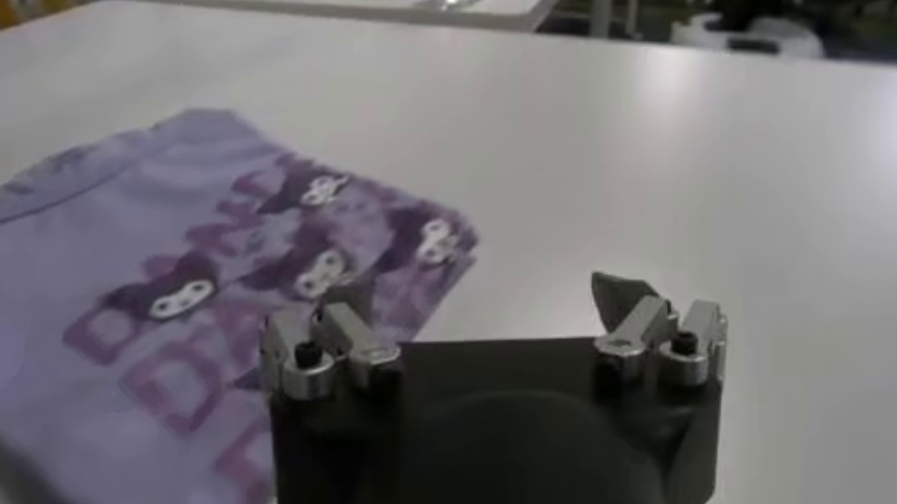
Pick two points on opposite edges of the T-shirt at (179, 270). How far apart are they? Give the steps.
True size ≈ 23.8 cm
Edge pixels: (9, 463), (286, 150)
Apparent size = √((286 - 9)² + (463 - 150)²) = 418 px
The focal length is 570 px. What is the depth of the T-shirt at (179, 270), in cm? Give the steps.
Depth = focal length × true size / apparent size = 570 × 23.8 / 418 = 32.5 cm
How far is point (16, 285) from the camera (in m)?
0.295
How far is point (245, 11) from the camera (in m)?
0.802
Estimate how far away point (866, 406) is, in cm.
23.3
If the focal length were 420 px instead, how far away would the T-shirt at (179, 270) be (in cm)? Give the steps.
Depth = focal length × true size / apparent size = 420 × 23.8 / 418 = 23.9 cm
